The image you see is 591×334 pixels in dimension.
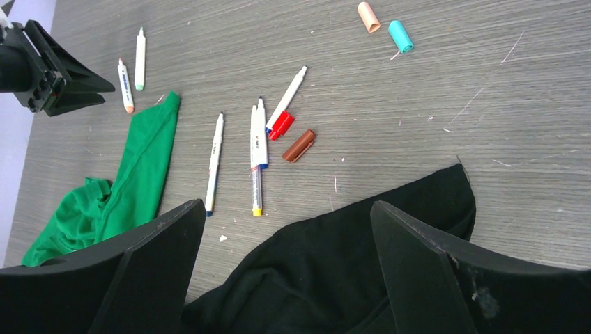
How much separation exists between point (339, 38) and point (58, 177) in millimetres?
572

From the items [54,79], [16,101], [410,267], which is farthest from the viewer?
[16,101]

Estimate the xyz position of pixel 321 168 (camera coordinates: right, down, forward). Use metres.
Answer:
(0.030, -0.003, 0.307)

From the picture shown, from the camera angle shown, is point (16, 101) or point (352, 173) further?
point (16, 101)

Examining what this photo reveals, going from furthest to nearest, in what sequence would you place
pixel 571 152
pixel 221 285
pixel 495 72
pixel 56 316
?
pixel 221 285, pixel 495 72, pixel 571 152, pixel 56 316

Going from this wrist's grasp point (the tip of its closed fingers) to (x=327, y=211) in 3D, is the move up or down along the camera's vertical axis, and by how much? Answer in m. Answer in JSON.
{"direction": "down", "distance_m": 0.023}

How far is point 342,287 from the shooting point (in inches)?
10.45

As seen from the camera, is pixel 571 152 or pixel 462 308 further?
pixel 571 152

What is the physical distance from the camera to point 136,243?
0.293ft

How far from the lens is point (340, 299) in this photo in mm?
264

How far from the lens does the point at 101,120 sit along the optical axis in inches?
20.56

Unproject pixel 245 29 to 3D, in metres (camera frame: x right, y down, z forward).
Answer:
(-0.059, -0.182, 0.386)

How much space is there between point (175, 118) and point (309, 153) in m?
0.218

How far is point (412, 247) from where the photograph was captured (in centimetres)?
9.9

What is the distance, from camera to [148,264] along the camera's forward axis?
9.2 centimetres

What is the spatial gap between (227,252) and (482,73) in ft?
1.015

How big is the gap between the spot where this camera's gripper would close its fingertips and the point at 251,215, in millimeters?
198

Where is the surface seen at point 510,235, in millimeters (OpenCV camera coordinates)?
(164, 49, 224)

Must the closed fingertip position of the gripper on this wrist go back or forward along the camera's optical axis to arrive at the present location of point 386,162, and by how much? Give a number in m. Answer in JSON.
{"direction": "forward", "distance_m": 0.127}

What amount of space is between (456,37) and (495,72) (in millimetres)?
45

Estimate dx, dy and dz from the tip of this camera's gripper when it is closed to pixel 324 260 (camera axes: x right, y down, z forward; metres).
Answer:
(0.033, 0.065, 0.129)

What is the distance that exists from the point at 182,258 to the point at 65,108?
0.441 meters

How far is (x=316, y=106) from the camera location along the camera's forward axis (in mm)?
320

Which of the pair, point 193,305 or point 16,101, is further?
point 16,101

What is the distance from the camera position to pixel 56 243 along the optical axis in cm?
50.1

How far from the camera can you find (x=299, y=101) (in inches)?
13.03

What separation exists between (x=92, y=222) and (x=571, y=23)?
579 mm
